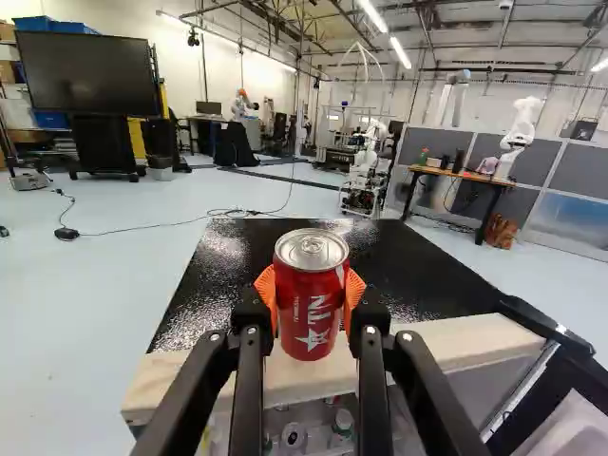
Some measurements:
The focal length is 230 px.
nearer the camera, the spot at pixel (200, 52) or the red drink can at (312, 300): the red drink can at (312, 300)
